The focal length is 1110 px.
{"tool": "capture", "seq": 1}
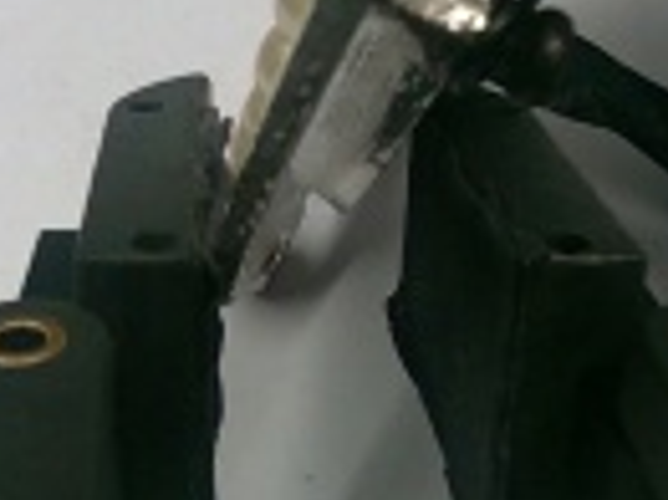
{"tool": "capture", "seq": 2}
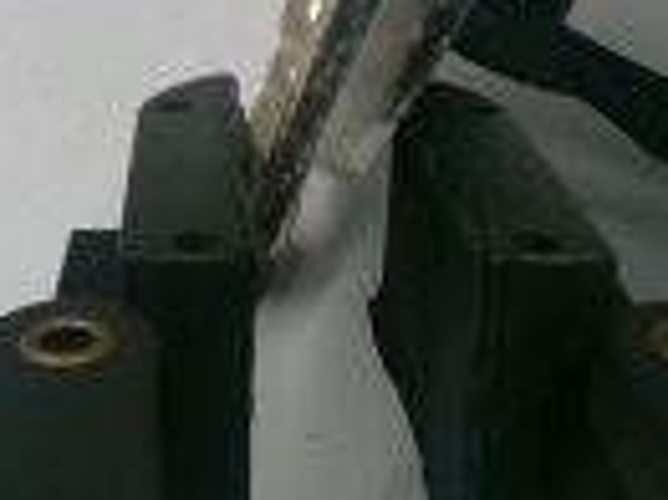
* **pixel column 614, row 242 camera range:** 150 mm
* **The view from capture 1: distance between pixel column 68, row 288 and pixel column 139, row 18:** 101 mm
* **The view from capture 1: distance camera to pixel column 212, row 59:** 174 mm
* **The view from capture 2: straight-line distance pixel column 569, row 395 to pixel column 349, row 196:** 78 mm
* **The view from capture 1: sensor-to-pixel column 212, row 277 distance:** 86 mm
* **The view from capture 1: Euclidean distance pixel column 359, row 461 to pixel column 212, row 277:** 55 mm
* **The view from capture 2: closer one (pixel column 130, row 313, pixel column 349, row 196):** pixel column 130, row 313
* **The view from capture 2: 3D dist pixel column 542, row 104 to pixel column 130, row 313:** 101 mm
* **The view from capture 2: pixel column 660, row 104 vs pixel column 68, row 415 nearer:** pixel column 68, row 415
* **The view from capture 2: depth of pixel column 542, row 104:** 164 mm
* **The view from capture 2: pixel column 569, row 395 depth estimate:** 85 mm
